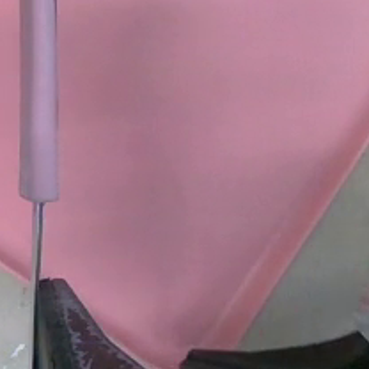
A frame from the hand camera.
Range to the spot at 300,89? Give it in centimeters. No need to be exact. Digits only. 40
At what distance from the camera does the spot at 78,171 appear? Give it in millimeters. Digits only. 354
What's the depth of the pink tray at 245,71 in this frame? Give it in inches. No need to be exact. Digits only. 15
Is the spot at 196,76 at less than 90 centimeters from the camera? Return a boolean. True
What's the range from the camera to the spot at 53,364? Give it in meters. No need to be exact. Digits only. 0.10
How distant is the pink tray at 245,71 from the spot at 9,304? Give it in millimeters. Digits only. 160
